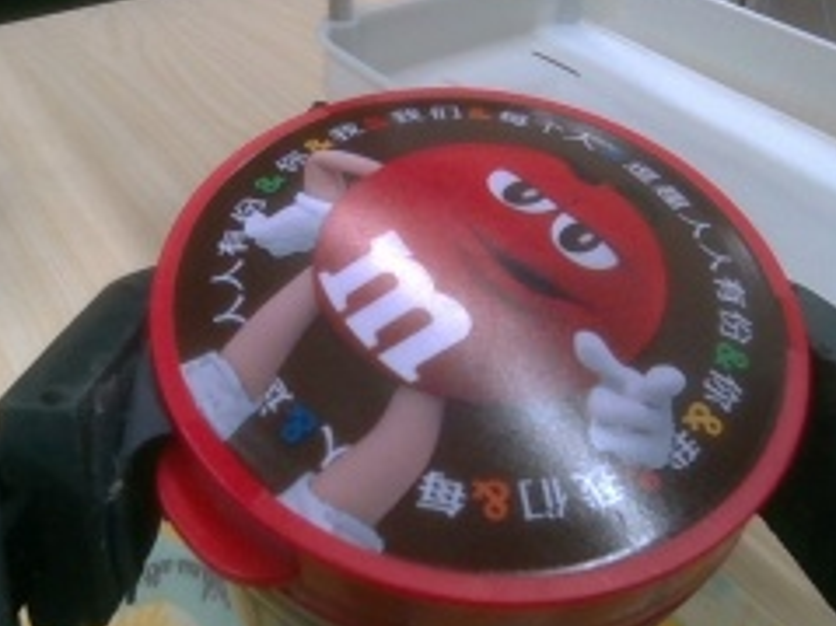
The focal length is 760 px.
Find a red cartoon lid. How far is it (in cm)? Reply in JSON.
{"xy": [480, 347], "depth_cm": 7.5}
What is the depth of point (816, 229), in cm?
31.3
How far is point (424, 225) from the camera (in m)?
0.086
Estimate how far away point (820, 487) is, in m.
0.078
